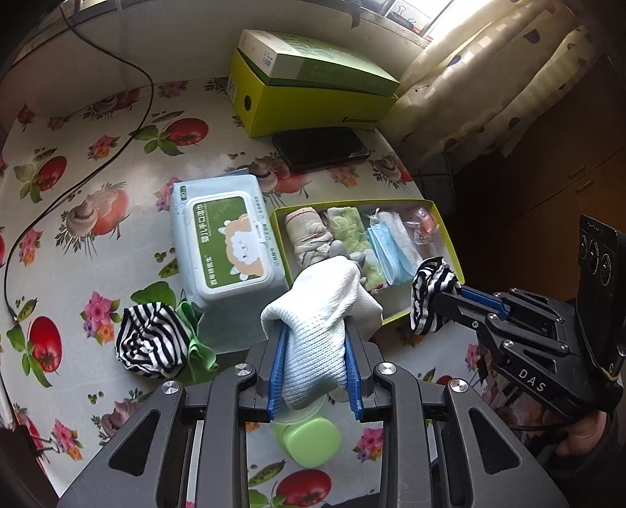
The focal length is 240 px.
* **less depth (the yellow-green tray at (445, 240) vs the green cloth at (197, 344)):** the green cloth
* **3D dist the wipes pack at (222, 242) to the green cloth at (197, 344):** 9cm
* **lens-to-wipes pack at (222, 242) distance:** 19cm
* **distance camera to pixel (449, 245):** 36cm
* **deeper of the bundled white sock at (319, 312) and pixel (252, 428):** pixel (252, 428)
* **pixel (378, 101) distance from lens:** 35cm
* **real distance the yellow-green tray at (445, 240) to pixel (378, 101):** 27cm
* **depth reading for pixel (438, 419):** 6cm
